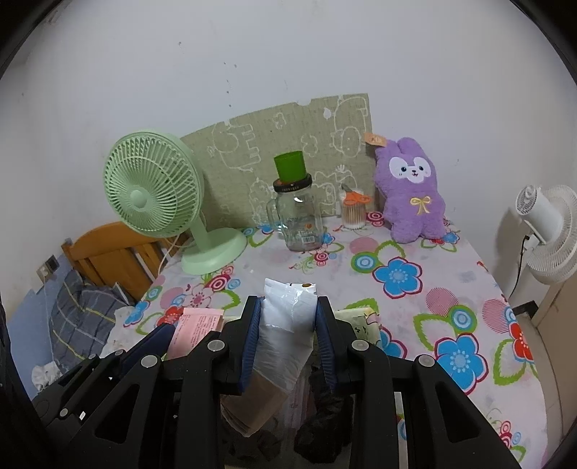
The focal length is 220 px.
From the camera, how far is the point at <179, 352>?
0.124 m

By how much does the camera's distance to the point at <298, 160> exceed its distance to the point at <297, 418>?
0.192 m

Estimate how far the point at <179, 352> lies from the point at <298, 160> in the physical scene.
0.331 m

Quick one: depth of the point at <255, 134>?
0.454 m

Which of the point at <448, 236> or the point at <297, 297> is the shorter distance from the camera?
The point at <297, 297>

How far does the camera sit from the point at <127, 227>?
0.616 m

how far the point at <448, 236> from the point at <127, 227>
0.911 m

